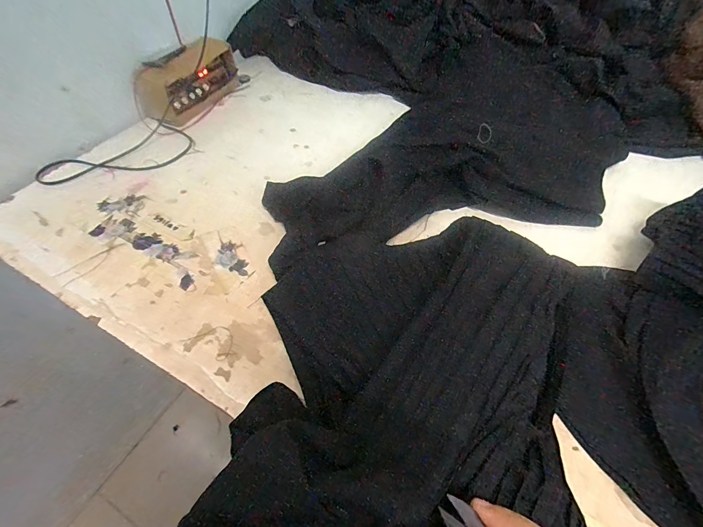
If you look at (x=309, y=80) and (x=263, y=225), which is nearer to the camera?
(x=263, y=225)

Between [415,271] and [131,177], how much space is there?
1.524 feet

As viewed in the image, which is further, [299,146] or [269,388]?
[299,146]

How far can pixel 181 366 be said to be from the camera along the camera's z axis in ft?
1.169

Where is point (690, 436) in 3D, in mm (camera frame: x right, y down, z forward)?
(294, 150, 292)

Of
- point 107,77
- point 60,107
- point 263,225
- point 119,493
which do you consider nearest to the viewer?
point 263,225

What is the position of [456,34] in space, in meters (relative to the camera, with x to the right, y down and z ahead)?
(0.191, -0.416, 0.614)

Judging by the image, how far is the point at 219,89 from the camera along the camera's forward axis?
0.661 m

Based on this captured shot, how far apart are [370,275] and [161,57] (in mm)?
538

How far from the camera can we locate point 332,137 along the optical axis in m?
0.599

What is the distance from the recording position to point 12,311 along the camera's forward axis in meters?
0.613

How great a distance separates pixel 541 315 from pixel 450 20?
1.884 feet

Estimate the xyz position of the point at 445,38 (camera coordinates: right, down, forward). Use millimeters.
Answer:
(172, -410, 615)

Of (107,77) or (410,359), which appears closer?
(410,359)

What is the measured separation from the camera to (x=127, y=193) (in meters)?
0.510

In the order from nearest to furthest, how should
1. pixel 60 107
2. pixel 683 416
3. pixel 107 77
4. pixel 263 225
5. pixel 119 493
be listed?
pixel 683 416 → pixel 263 225 → pixel 60 107 → pixel 107 77 → pixel 119 493

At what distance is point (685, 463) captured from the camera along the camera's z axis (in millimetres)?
284

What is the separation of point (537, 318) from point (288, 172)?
0.404 m

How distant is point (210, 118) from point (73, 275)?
0.367m

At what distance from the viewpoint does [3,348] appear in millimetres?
622

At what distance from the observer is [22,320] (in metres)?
0.631

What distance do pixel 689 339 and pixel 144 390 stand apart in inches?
43.03

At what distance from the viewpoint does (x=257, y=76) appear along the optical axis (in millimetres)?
723
